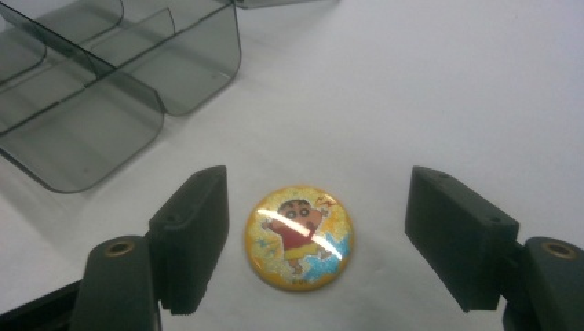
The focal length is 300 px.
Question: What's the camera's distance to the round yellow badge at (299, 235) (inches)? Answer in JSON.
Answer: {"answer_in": 4.8}

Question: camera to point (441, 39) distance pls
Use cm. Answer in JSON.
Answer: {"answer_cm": 21.5}

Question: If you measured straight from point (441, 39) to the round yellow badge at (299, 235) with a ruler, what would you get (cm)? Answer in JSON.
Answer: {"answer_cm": 18.5}

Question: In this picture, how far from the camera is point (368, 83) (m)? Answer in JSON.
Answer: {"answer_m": 0.187}

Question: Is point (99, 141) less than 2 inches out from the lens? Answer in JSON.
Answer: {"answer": false}

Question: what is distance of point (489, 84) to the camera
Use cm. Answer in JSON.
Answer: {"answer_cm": 18.6}

